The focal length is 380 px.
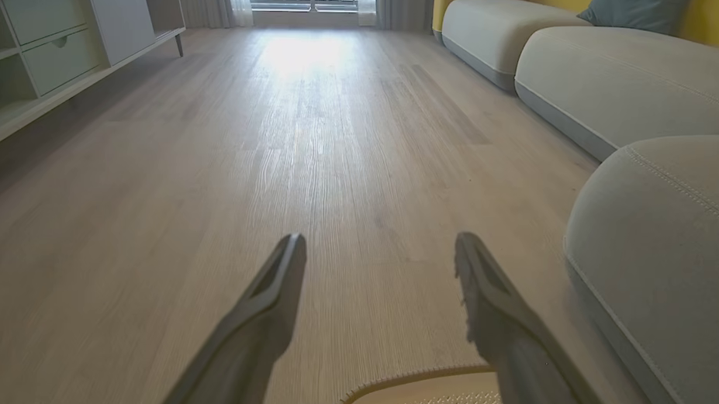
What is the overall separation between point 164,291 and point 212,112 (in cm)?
98.7

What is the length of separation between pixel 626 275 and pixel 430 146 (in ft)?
2.78

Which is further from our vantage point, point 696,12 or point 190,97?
point 190,97

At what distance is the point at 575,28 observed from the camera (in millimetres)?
1385

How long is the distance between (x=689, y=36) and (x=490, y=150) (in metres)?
0.92

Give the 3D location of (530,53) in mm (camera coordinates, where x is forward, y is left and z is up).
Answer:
(1491, -699, 611)

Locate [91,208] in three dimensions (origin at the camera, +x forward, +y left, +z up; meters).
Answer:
(1.016, 0.683, -0.018)

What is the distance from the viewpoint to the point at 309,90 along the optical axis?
70.95 inches

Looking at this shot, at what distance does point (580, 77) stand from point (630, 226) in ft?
2.90

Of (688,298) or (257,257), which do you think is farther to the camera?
(257,257)

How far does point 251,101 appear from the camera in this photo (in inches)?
66.43

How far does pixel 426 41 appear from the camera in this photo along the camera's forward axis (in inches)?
110.74

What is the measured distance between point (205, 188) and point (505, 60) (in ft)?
4.54

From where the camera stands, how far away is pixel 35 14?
1.13 metres

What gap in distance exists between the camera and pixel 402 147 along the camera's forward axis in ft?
4.27

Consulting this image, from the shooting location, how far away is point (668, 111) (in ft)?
2.84

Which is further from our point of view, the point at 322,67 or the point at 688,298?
the point at 322,67

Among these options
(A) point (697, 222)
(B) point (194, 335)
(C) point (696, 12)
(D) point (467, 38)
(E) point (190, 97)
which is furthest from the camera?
(D) point (467, 38)

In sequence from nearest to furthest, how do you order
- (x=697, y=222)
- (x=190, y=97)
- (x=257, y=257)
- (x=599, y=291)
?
(x=697, y=222) < (x=599, y=291) < (x=257, y=257) < (x=190, y=97)

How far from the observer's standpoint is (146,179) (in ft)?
3.71

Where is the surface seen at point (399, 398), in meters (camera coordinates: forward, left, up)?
(0.448, -0.048, -0.234)

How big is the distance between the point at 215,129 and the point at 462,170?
0.90 meters

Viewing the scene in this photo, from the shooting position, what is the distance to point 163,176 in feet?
3.76
